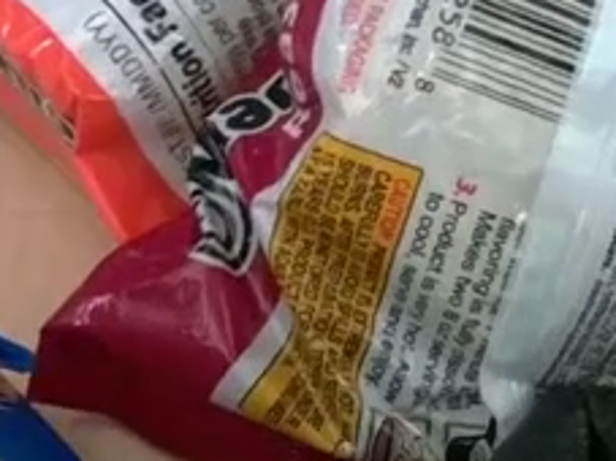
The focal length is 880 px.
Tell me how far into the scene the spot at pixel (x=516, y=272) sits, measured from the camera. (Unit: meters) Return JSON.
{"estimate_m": 0.085}
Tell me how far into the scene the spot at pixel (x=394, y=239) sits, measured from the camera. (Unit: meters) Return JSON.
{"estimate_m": 0.087}
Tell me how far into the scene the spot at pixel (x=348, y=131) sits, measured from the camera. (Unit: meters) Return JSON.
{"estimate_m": 0.085}
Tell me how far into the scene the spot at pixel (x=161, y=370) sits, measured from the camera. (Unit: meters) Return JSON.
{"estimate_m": 0.099}
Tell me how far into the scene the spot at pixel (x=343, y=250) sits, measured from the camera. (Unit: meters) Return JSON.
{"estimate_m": 0.088}
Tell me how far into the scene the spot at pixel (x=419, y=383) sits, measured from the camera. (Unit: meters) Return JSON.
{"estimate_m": 0.095}
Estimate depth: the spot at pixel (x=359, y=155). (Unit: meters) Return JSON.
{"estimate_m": 0.085}
